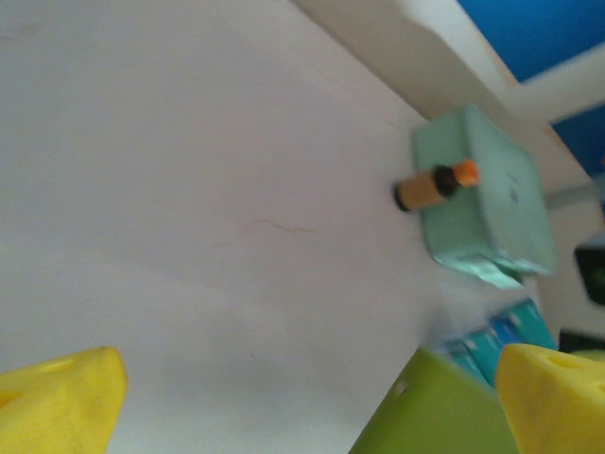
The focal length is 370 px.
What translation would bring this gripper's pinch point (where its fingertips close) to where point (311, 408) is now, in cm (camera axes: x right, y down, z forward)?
(0.6, 12.1, 22.4)

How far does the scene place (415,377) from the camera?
17.1cm

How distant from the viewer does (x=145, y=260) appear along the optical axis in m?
0.256

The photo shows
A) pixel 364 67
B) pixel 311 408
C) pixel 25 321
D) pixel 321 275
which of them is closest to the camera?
pixel 25 321

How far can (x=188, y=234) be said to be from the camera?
283 mm

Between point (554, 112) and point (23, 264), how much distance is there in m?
0.763

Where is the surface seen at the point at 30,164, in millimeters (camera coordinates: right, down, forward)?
(-167, -38, 225)

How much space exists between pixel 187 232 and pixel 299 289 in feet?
0.381

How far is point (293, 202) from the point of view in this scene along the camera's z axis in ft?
1.197

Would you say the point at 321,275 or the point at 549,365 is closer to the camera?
the point at 549,365

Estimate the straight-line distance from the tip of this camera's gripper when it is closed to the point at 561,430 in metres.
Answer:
0.053

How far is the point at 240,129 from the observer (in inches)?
13.52

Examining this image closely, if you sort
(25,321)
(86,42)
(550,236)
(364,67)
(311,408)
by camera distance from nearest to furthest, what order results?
(25,321) < (86,42) < (311,408) < (364,67) < (550,236)

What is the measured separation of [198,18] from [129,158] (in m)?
0.166

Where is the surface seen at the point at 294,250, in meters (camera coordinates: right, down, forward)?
(-0.008, 0.022, 0.350)

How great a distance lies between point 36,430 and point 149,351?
0.191m

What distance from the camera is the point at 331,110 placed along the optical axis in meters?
0.445

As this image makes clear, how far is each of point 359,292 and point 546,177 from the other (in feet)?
2.166

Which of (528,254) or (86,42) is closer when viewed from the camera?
(86,42)

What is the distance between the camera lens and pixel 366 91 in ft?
1.679

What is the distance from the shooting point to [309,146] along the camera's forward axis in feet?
1.322

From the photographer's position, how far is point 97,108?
261 millimetres

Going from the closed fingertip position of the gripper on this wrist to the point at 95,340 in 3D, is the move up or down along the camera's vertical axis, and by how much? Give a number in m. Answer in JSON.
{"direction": "down", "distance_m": 0.035}

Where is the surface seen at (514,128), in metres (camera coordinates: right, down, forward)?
(0.390, -0.181, 0.679)

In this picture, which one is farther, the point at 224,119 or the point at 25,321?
the point at 224,119

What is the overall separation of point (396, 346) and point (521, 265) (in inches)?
9.00

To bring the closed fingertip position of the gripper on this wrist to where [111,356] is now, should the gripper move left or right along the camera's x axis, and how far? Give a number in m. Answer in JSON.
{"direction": "left", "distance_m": 0.048}
